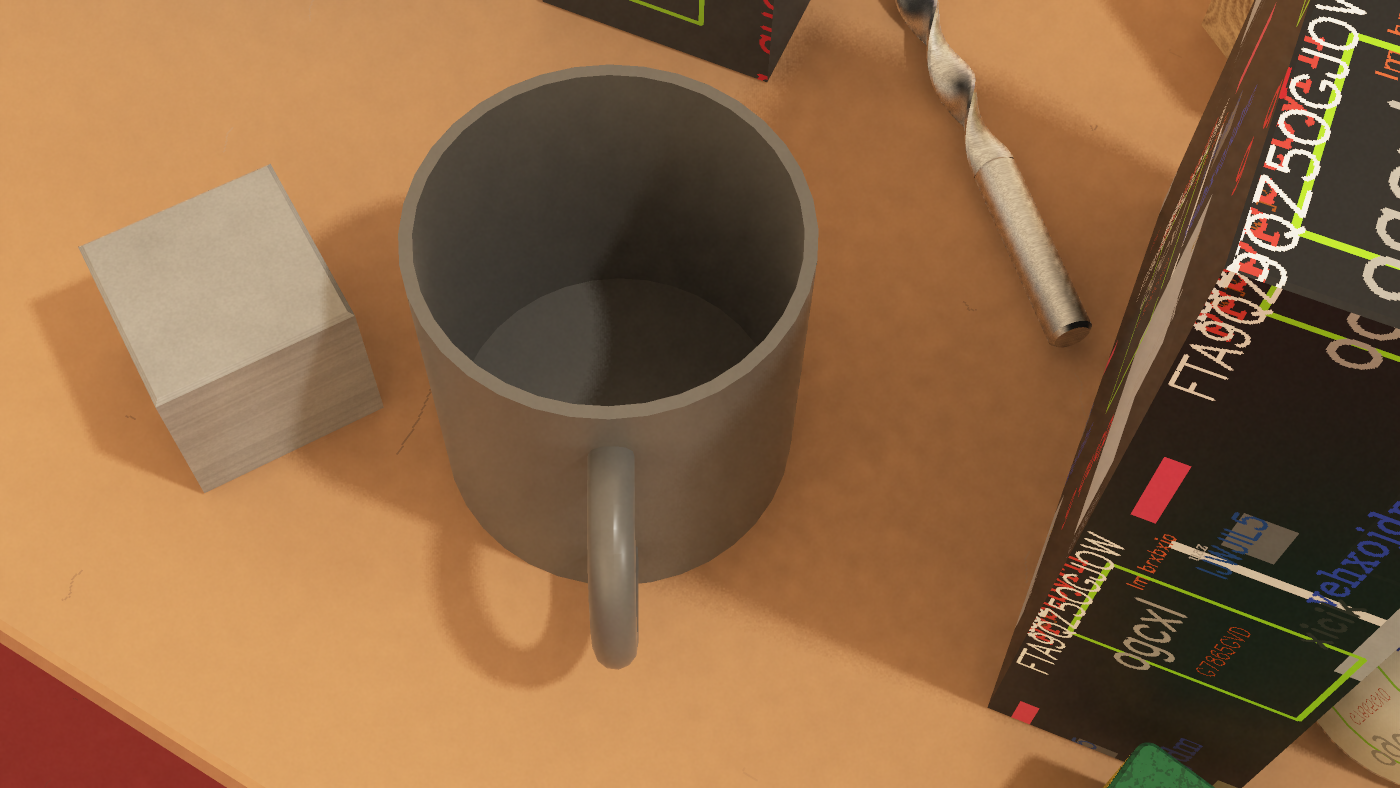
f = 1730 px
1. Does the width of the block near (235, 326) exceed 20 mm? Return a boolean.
true
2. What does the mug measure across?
about 88 mm
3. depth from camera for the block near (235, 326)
about 409 mm
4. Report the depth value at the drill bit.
about 478 mm
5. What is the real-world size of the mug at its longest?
about 126 mm
